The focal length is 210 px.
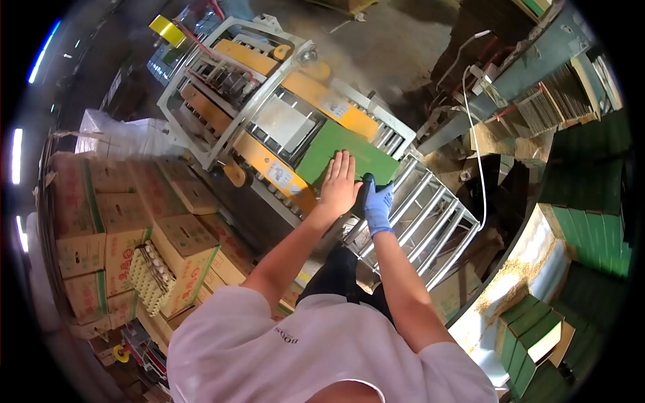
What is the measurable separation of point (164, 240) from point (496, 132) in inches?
66.58

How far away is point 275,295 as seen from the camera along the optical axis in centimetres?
39.3

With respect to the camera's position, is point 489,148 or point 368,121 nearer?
point 368,121

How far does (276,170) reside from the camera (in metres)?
0.624

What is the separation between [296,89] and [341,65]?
1.106 metres

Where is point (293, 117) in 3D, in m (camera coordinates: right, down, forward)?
(-0.092, -0.239, 0.598)

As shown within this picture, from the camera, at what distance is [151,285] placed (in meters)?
0.683

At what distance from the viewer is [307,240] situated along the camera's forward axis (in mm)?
449

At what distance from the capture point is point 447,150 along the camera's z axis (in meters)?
1.227

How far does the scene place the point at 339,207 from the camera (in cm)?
50.5

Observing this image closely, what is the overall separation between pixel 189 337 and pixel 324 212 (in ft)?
1.275

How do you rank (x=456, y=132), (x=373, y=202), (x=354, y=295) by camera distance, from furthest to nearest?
(x=456, y=132) > (x=354, y=295) > (x=373, y=202)

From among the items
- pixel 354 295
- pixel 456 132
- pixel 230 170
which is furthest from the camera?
pixel 456 132

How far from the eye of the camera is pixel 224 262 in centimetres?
109.2

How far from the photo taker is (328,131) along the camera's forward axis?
1.950 ft

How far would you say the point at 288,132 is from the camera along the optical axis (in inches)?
23.75

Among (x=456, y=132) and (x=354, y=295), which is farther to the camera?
(x=456, y=132)

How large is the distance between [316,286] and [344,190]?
0.358 metres

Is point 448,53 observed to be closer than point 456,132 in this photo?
Yes

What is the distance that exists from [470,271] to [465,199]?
53.4cm

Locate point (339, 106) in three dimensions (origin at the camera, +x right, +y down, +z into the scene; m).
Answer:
(0.048, -0.268, 0.582)

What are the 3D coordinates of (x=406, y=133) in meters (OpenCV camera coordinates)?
(0.284, -0.212, 0.641)

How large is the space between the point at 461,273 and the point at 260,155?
1172 mm
